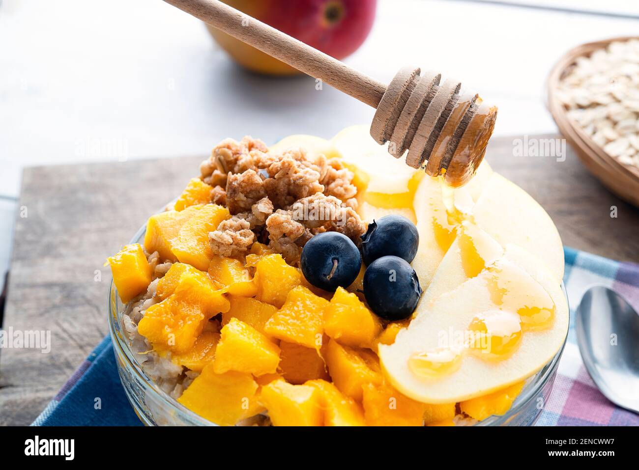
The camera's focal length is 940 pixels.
the mango chunk @ column 221, row 397 how wide
a. 3.6 cm
b. 2.1 cm
b
How wide is the blueberry @ column 392, row 288 where the fingers would close on it?
1.7 cm
What's the biggest dimension of the glass bowl?
a. 25.8 cm
b. 12.9 cm
b
